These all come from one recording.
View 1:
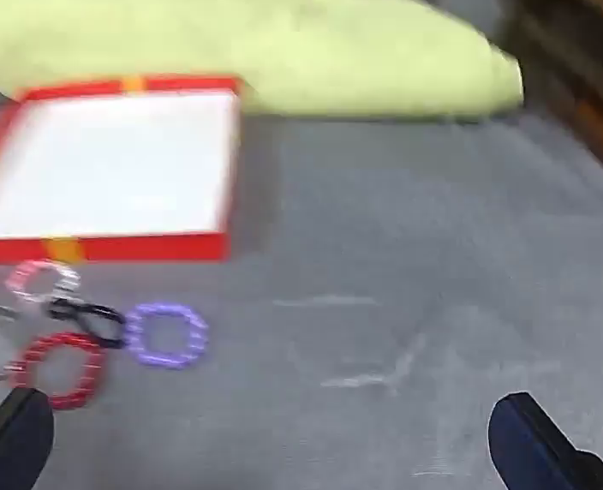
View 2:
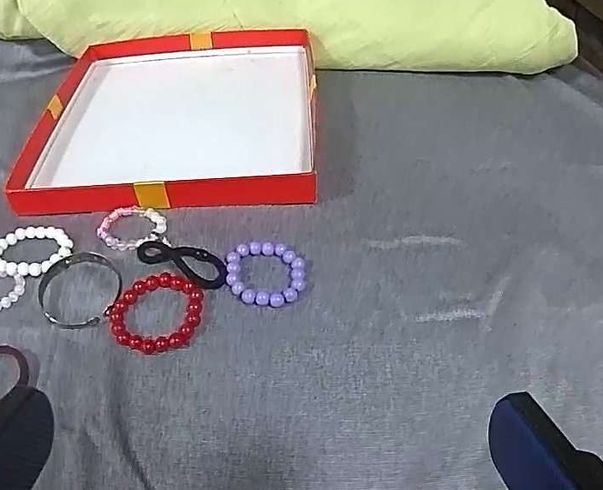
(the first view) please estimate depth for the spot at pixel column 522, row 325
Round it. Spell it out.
fifteen inches
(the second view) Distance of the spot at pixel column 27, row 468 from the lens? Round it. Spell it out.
three inches
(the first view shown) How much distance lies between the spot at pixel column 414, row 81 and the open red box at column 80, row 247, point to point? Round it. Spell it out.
sixteen inches
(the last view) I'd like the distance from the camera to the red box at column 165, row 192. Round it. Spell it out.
sixteen inches
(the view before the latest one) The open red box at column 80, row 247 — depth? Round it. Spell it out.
fifteen inches
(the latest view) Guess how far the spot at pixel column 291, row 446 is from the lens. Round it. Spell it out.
eleven inches
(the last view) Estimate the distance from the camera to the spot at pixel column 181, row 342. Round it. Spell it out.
thirteen inches
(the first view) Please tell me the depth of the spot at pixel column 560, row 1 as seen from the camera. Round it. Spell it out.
forty inches
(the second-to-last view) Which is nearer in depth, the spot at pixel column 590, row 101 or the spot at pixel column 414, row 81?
the spot at pixel column 414, row 81
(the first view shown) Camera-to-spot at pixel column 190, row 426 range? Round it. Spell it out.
twelve inches
